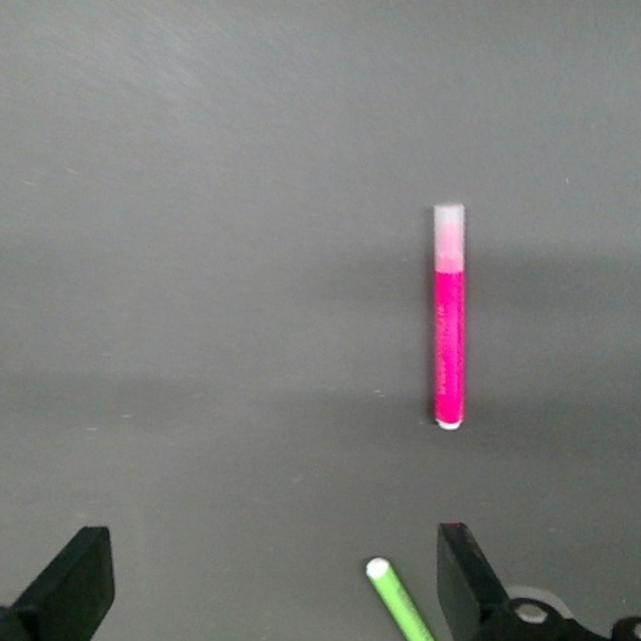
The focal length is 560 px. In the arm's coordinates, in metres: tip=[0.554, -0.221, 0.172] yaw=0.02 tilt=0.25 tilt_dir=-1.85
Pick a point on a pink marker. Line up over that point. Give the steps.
Pink marker: pixel (449, 216)
Going straight down, the gripper lands at: (317, 354)
Error right in the image ≈ 0.075 m
Error up in the image ≈ 0.083 m
Image right, in the arm's axes = (cos(yaw), sin(yaw)) = (cos(0.02), sin(0.02)) = (1.000, 0.020)
Image up, in the arm's axes = (-sin(yaw), cos(yaw)) = (-0.020, 1.000)
Move = error right * image right + error up * image up = 0.075 * (1.000, 0.020) + 0.083 * (-0.020, 1.000) = (0.073, 0.085) m
Target = tip + move = (0.554, -0.221) + (0.073, 0.085) = (0.627, -0.136) m
Distance to move = sqrt(0.073^2 + 0.085^2) = 0.112 m
Already lined up (within 0.02 m)? 0.112 >= 0.02, so no
